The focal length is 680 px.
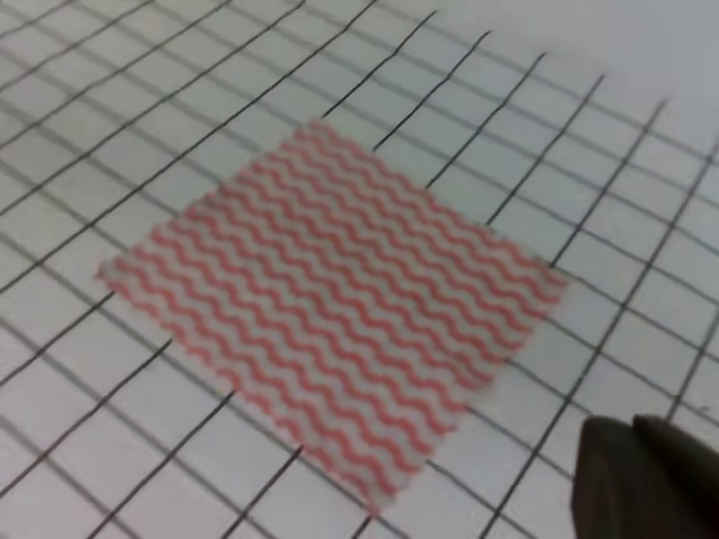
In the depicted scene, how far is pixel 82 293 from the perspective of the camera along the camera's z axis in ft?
1.248

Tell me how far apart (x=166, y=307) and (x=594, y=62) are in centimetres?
35.7

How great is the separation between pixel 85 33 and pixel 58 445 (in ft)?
1.039

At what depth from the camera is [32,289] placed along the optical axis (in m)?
0.380

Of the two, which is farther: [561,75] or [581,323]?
[561,75]

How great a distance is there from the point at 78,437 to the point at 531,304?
25.5 cm

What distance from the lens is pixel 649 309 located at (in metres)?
0.405

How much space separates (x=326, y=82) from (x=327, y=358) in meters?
0.228

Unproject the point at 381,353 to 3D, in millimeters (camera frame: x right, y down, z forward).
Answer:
(19, 35, 374)

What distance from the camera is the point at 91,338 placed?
1.198 feet

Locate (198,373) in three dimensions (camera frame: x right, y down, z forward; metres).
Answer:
(-0.078, 0.044, 0.359)

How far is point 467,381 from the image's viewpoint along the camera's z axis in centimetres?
36.8

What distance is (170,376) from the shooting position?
356 mm

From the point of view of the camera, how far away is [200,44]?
507 mm

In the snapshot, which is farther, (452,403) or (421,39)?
(421,39)

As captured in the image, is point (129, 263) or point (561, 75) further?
point (561, 75)

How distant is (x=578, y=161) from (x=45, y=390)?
0.361 meters

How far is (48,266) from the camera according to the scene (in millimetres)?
390

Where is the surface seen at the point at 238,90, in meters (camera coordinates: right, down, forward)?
(-0.076, -0.140, 0.483)

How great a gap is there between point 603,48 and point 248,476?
0.388 metres

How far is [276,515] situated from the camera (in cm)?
32.3
